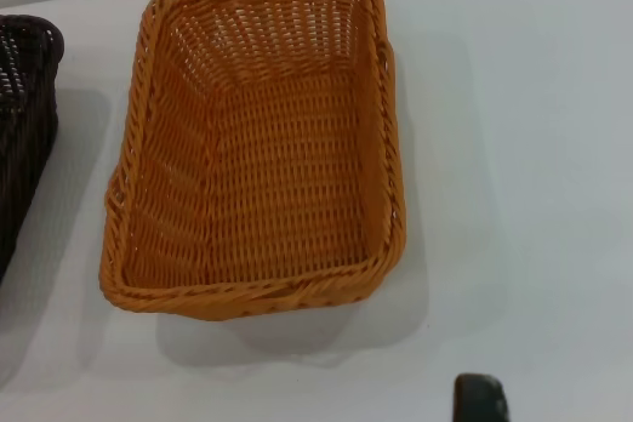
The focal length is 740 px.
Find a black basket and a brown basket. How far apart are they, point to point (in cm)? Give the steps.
Black basket: pixel (24, 109), depth ≈ 57.5 cm
Brown basket: pixel (256, 146), depth ≈ 60.4 cm
Offset across the image ≈ 17.5 cm
Depth offset = 60.4 - 57.5 = 2.9 cm
Straight-line distance = √(offset across the image² + depth offset²) = √(17.5² + 2.9²) = 17.7 cm
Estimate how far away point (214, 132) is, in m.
0.616
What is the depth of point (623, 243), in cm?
52.0
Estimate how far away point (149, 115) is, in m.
0.539
